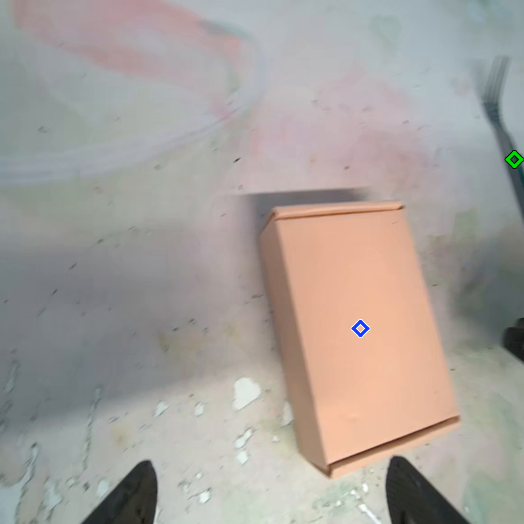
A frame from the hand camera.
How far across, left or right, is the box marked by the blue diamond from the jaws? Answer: Right: 2.4 inches
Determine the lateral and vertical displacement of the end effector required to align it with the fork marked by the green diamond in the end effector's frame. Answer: Right: 11.0 inches; up: 2.5 inches
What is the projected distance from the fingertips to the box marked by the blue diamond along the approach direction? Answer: 4.1 inches
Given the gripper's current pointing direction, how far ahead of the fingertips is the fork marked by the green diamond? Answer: 11.9 inches
